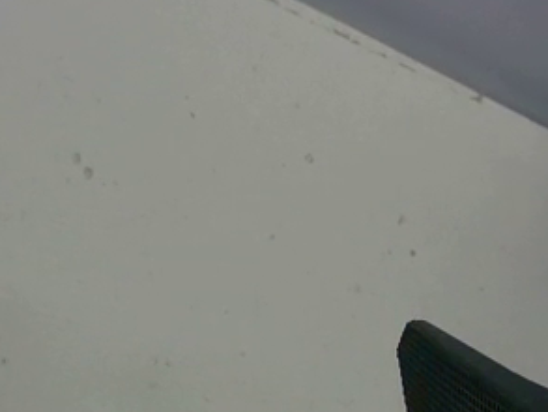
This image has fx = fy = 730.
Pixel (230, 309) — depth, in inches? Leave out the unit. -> 18.0
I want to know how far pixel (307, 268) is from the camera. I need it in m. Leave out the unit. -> 0.507
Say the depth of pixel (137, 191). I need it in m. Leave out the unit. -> 0.459
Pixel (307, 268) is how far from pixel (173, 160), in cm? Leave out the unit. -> 11.8
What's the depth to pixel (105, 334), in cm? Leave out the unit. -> 40.4
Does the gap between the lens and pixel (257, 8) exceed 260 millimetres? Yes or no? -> Yes.
